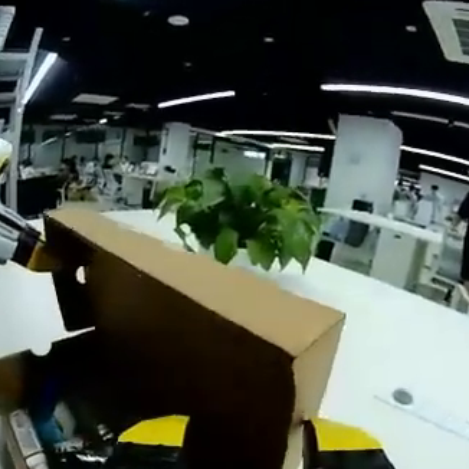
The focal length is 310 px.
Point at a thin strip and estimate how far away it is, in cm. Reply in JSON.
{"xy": [449, 422], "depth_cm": 36.0}
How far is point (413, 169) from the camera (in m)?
5.439
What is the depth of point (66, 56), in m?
2.898
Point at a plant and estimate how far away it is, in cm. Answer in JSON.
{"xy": [236, 216], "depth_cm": 59.7}
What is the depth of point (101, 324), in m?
0.319
